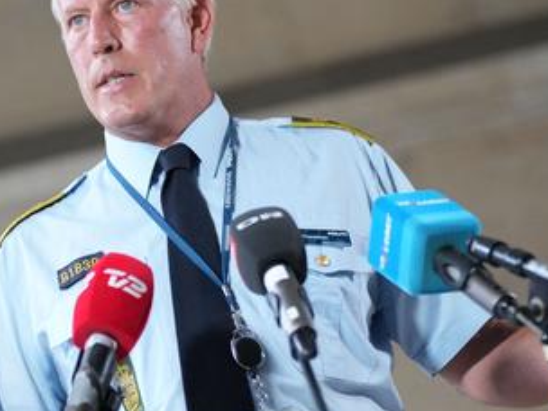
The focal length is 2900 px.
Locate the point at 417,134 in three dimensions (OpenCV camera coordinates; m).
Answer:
(0.39, -0.20, 7.99)

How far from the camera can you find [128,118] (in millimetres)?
4433

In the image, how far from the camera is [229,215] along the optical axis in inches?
171

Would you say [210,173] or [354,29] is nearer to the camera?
[210,173]

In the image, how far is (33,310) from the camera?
173 inches

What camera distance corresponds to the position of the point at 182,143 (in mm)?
4509

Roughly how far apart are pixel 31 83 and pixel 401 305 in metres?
3.99

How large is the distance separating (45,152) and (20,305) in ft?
12.1

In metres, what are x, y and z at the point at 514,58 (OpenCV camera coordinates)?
(0.66, -0.40, 8.00)

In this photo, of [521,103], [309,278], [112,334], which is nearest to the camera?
[112,334]

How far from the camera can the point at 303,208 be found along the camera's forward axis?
4.35 m

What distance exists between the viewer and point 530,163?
799cm

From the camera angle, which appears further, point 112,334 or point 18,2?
point 18,2

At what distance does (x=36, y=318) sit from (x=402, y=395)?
3.55 meters

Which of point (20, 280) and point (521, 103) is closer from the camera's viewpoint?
point (20, 280)

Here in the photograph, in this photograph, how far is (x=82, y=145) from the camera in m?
8.11

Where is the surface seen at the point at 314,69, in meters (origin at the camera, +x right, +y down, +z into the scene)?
(0.11, -0.38, 8.12)

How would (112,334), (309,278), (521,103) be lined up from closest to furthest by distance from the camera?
(112,334)
(309,278)
(521,103)

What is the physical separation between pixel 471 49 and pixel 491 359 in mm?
3785

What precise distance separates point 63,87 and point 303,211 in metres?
4.00

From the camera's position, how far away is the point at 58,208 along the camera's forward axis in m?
4.61

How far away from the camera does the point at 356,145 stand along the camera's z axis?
15.0 feet

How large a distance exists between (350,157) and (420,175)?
347cm
